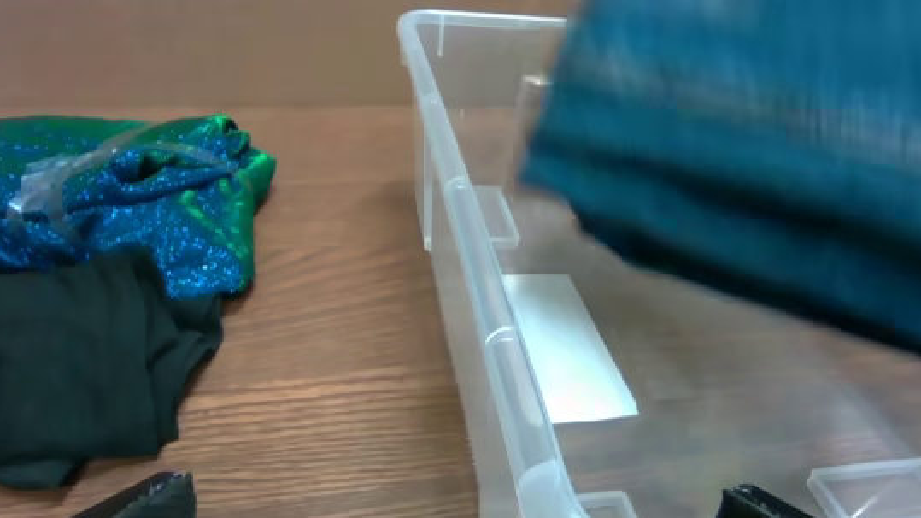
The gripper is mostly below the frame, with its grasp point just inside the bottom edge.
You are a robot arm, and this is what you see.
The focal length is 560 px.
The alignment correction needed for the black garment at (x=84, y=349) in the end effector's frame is 0.176 m to the left and 0.059 m down.
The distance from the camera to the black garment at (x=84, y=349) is 0.258 m.
